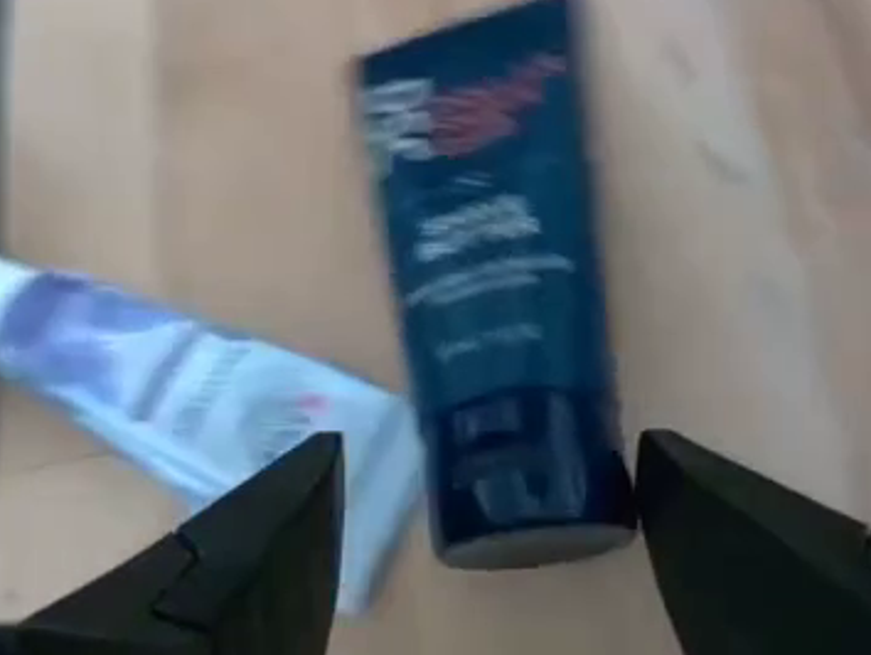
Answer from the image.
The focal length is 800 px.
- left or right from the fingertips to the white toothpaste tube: Left.
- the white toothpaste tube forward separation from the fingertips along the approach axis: 1 inch.
